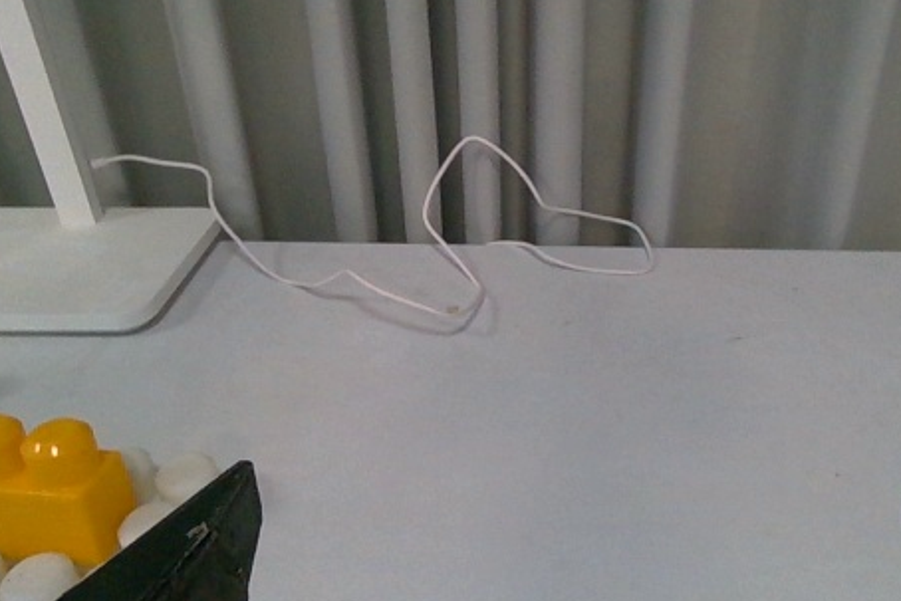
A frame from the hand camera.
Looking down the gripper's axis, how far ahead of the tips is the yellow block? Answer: 14.7 cm
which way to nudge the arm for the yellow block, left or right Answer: Left
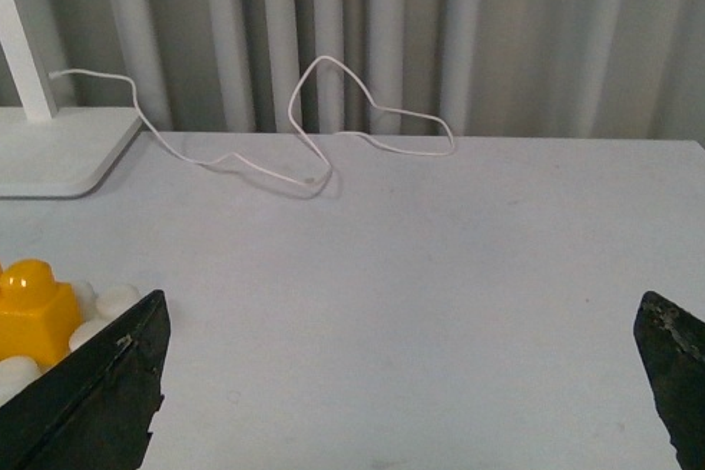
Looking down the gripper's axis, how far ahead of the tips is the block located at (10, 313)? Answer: 14.7 cm
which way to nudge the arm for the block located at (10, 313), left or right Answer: Left
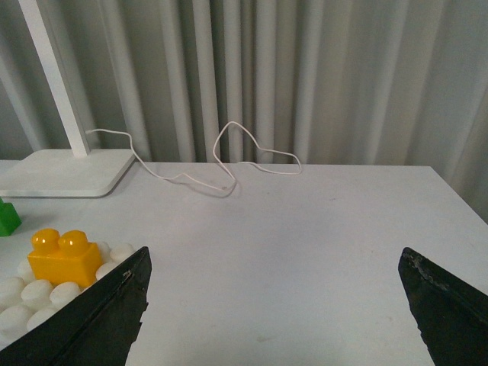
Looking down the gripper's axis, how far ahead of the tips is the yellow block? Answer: 14.6 cm
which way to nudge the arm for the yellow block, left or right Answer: Left
